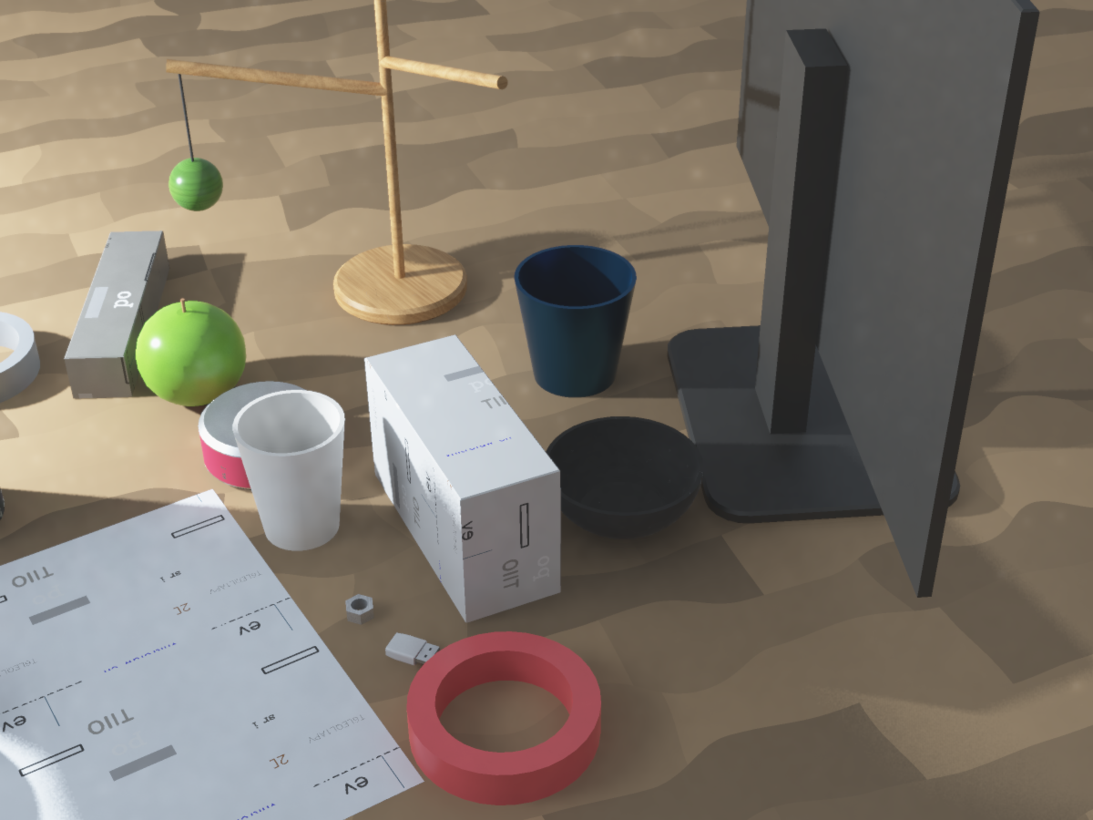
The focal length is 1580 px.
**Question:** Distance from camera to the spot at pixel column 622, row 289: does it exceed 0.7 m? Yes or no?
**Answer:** yes

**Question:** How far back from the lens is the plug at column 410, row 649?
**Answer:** 0.928 m

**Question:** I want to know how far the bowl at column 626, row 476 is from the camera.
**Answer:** 1.059 m

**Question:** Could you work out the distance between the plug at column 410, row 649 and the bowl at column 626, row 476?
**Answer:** 0.210 m

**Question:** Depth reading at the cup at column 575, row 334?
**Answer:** 1.100 m

